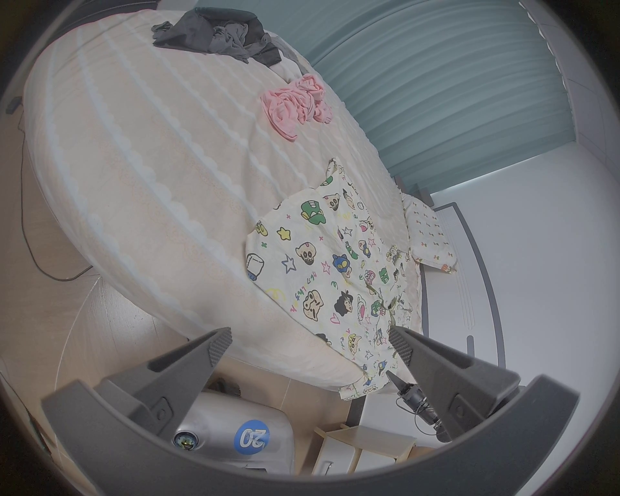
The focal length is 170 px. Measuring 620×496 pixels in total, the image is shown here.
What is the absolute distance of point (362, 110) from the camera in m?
1.151

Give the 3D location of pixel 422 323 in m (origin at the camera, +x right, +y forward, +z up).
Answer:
(0.703, 0.853, -0.466)

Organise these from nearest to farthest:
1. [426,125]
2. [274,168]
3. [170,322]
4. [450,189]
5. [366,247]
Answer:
[170,322], [274,168], [366,247], [426,125], [450,189]

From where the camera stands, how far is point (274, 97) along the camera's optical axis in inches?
11.81

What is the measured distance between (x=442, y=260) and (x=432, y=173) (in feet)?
3.510

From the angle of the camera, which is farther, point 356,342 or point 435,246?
point 435,246

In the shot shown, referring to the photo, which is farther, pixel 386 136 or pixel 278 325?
pixel 386 136

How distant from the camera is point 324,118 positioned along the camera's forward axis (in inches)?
19.57

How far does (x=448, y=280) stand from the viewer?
89.8cm

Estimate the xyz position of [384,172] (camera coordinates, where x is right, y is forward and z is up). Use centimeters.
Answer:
(54.6, 108.2, 54.6)

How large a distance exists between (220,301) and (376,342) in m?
0.372

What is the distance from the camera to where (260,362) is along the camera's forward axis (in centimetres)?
20.3

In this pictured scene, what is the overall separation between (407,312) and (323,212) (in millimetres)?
544

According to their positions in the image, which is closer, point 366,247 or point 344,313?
point 344,313

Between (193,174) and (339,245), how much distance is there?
25.8cm

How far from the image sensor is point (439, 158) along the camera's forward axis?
4.109ft

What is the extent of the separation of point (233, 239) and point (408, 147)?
175.7 cm

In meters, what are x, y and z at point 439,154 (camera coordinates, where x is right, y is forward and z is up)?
(1.255, 1.213, 0.899)

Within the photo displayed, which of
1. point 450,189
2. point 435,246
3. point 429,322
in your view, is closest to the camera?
point 429,322

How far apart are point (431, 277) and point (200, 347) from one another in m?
1.314

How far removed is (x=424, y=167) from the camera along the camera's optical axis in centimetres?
139.1

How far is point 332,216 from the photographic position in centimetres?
30.8

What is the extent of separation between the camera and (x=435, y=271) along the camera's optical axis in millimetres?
1001
